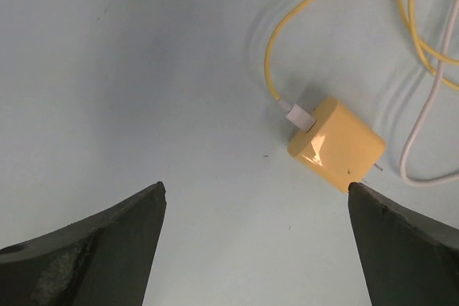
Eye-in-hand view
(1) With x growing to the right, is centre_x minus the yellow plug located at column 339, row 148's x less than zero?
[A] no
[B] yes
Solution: [B] yes
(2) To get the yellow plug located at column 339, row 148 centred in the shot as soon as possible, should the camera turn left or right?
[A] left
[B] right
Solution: [B] right
